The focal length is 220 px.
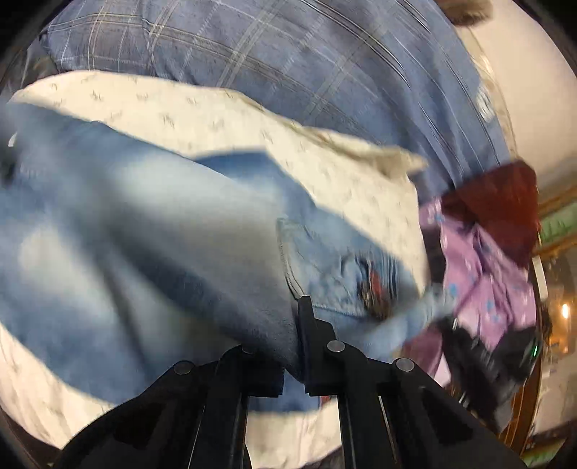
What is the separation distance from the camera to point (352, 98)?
273 mm

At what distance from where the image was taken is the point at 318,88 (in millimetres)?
271

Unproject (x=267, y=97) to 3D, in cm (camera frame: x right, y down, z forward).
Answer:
(-3.3, -21.6, 28.4)

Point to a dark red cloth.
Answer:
(501,202)

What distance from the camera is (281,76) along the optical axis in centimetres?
26.4

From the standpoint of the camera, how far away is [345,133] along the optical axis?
0.305m

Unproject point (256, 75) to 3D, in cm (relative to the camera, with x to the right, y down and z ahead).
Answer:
(-4.8, -25.0, 26.3)

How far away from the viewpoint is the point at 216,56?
243mm

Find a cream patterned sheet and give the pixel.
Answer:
(202, 115)

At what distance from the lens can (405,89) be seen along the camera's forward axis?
0.241 meters

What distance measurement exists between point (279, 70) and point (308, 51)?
0.056 meters

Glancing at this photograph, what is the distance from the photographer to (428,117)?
26.0 cm

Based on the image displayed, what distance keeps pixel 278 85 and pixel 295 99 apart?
3.4cm

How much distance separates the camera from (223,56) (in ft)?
0.799

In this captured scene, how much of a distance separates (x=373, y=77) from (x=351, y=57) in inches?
1.78

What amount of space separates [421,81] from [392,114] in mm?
84
